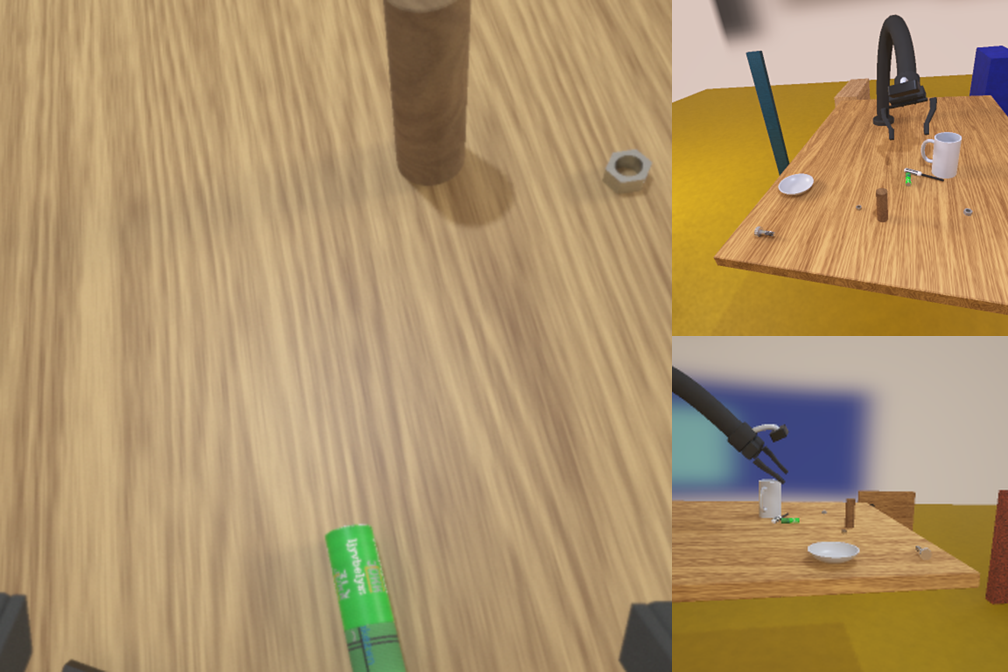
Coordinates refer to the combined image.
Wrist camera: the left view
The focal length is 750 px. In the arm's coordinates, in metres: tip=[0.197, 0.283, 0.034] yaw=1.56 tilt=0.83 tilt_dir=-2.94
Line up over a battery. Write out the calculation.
Battery: pixel (366, 613)
Spot straight below the gripper: (384, 669)
Error right in the picture ≈ -0.004 m
Error up in the picture ≈ 0.014 m
Picture right, in the arm's axes = (cos(yaw), sin(yaw)) = (cos(1.56), sin(1.56)) = (0.011, 1.000)
Picture up, in the arm's axes = (-sin(yaw), cos(yaw)) = (-1.000, 0.011)
Move = error right * picture right + error up * picture up = -0.004 * (0.011, 1.000) + 0.014 * (-1.000, 0.011) = (-0.014, -0.004) m
New position = tip + move = (0.197, 0.283) + (-0.014, -0.004) = (0.183, 0.279) m
Distance to move = sqrt((-0.014)^2 + (-0.004)^2) = 0.015 m
Lined up before the move (within 0.02 m)? 0.015 < 0.02, so yes
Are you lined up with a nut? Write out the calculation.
Nut: pixel (632, 163)
Spot straight below the gripper: (384, 669)
Error right in the picture ≈ 0.094 m
Error up in the picture ≈ 0.161 m
Picture right, in the arm's axes = (cos(yaw), sin(yaw)) = (cos(1.56), sin(1.56)) = (0.011, 1.000)
Picture up, in the arm's axes = (-sin(yaw), cos(yaw)) = (-1.000, 0.011)
Move = error right * picture right + error up * picture up = 0.094 * (0.011, 1.000) + 0.161 * (-1.000, 0.011) = (-0.160, 0.096) m
New position = tip + move = (0.197, 0.283) + (-0.160, 0.096) = (0.037, 0.379) m
Distance to move = sqrt((-0.160)^2 + 0.096^2) = 0.187 m
Lined up (within 0.02 m)? 0.187 >= 0.02, so no
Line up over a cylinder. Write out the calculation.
Cylinder: pixel (429, 86)
Spot straight below the gripper: (384, 669)
Error right in the picture ≈ 0.026 m
Error up in the picture ≈ 0.164 m
Picture right, in the arm's axes = (cos(yaw), sin(yaw)) = (cos(1.56), sin(1.56)) = (0.011, 1.000)
Picture up, in the arm's axes = (-sin(yaw), cos(yaw)) = (-1.000, 0.011)
Move = error right * picture right + error up * picture up = 0.026 * (0.011, 1.000) + 0.164 * (-1.000, 0.011) = (-0.164, 0.028) m
New position = tip + move = (0.197, 0.283) + (-0.164, 0.028) = (0.033, 0.311) m
Distance to move = sqrt((-0.164)^2 + 0.028^2) = 0.166 m
Lined up before the move (within 0.02 m)? 0.166 >= 0.02, so no
